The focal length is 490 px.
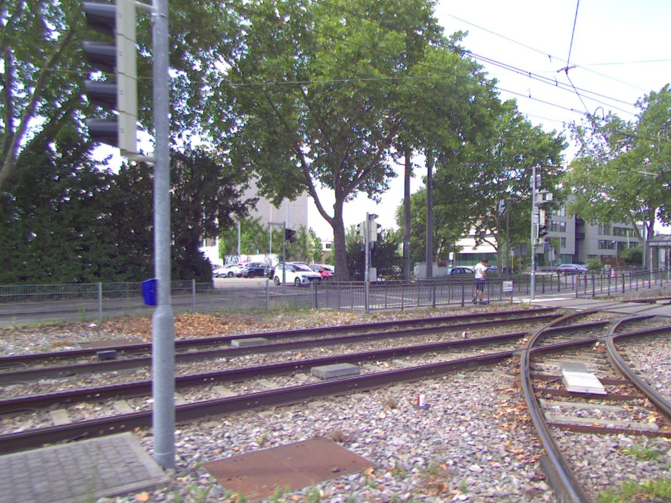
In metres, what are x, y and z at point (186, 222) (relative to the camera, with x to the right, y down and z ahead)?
(-7.75, -1.46, 25.79)

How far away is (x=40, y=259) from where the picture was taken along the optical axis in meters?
19.7

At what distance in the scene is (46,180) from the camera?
19630mm

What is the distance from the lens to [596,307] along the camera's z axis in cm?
1566

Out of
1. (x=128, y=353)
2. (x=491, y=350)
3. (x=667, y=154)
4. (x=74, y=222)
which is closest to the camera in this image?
(x=491, y=350)

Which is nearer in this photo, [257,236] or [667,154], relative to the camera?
[667,154]

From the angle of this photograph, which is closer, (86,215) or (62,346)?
(62,346)

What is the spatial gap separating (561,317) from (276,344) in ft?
28.9

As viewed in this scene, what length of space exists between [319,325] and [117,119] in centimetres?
872

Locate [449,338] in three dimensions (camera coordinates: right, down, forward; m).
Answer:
(2.31, 1.71, 9.86)

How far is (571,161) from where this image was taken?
53.1m

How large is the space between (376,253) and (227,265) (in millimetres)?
26571

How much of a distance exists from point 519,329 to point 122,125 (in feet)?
32.1

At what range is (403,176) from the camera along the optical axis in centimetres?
3235

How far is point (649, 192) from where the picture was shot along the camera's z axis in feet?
158

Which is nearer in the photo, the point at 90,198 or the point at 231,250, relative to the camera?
the point at 90,198

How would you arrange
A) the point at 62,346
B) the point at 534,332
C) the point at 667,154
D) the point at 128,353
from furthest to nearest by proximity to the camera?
the point at 667,154, the point at 534,332, the point at 62,346, the point at 128,353

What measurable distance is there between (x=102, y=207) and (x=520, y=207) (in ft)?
107

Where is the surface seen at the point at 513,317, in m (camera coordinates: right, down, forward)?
(4.99, 1.78, 13.57)

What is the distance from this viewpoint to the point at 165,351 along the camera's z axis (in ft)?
27.4

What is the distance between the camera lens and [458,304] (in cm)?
1652

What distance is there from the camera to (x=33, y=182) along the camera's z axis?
18904 mm

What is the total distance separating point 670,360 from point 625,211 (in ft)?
188
